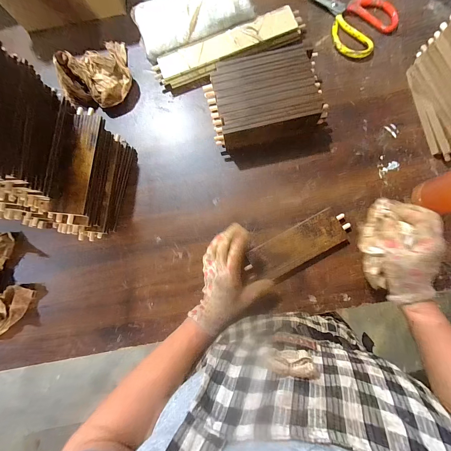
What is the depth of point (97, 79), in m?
0.451
